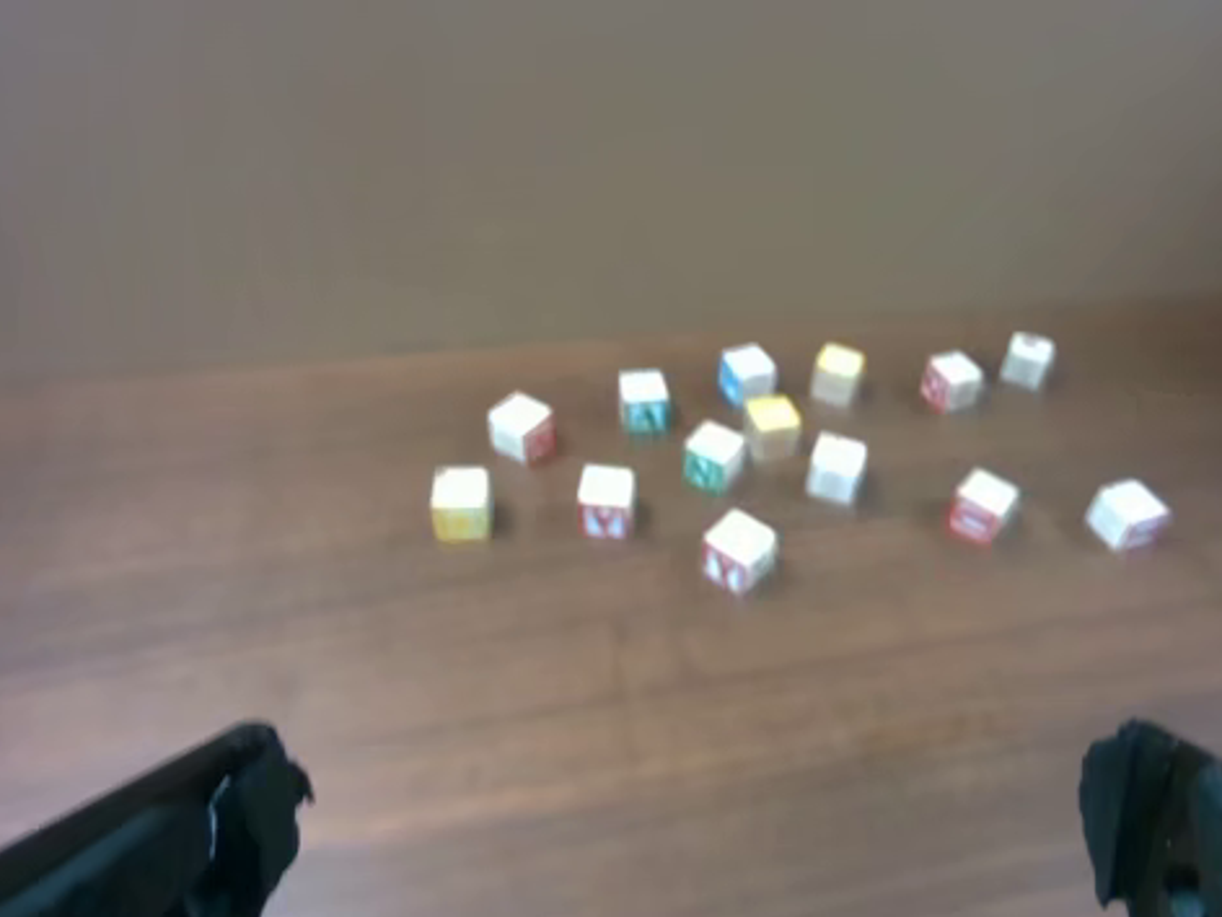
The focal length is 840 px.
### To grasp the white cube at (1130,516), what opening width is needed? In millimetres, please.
44 mm, roughly.

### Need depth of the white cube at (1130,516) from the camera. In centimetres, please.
Somewhere near 51.7 cm.

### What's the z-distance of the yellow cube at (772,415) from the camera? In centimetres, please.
56.4 cm.

